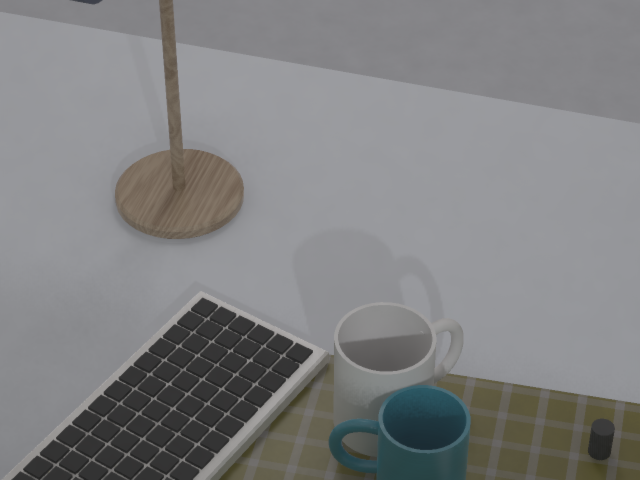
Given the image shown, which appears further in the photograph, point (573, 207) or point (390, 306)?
point (573, 207)

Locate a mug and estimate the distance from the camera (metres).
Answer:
(385, 350), 1.361 metres

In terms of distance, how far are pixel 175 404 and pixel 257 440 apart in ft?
0.231

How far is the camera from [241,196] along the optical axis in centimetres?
154.9

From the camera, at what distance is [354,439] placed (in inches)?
52.40

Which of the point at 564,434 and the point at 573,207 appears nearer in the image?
the point at 564,434

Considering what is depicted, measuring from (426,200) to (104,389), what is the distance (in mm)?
363

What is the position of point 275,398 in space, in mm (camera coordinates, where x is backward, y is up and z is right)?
(-1361, -124, -35)

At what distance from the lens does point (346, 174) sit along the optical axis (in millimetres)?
1590

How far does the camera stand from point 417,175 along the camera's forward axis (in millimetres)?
1589

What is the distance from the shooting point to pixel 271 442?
4.414 ft

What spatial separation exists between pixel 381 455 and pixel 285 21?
2206 mm

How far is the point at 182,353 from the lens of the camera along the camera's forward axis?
139.4 cm

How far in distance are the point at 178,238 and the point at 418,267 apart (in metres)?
0.212

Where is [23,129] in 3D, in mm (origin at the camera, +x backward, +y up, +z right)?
(-1640, 105, -281)

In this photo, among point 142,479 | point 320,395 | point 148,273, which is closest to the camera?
point 142,479

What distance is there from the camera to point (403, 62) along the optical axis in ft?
10.796

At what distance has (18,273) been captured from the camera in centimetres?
149.0
